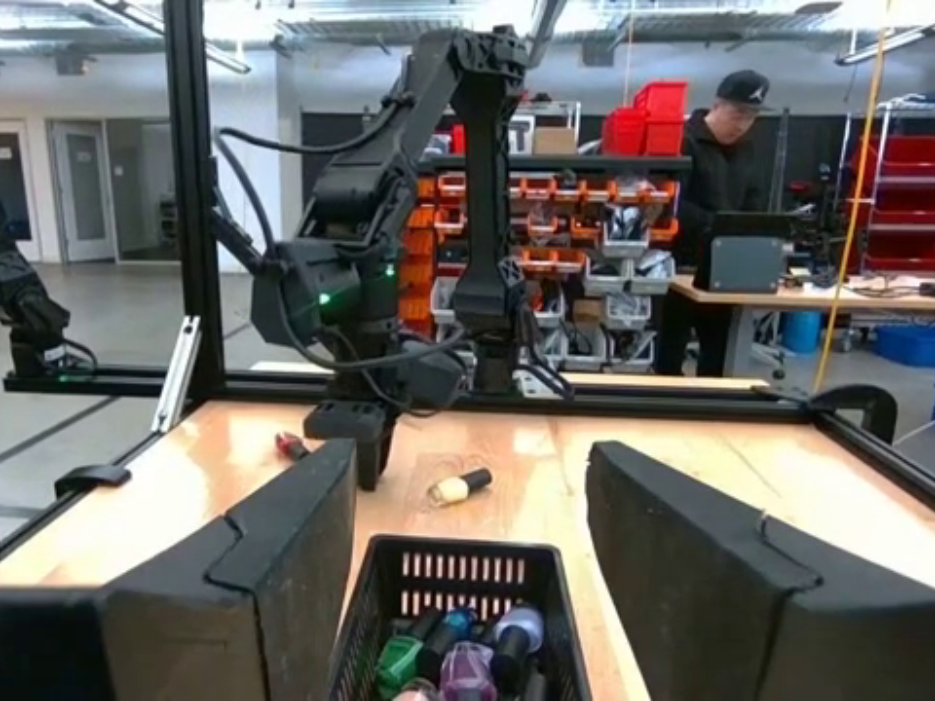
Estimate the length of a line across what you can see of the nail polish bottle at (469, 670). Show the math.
Actual size ≈ 2.5 cm
Opposite edges: (441, 670), (489, 670)
Size in the image = 489 - 441 = 48 px
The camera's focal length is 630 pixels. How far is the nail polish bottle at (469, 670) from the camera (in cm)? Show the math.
Distance from the camera = focal length × actual size / size in the image = 630 × 2.5 / 48 = 32.8 cm
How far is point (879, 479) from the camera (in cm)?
58.4
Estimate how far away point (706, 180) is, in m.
2.207
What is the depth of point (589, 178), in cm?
218.3
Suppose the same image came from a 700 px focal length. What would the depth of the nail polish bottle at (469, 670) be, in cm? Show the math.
Distance from the camera = focal length × actual size / size in the image = 700 × 2.5 / 48 = 36.5 cm
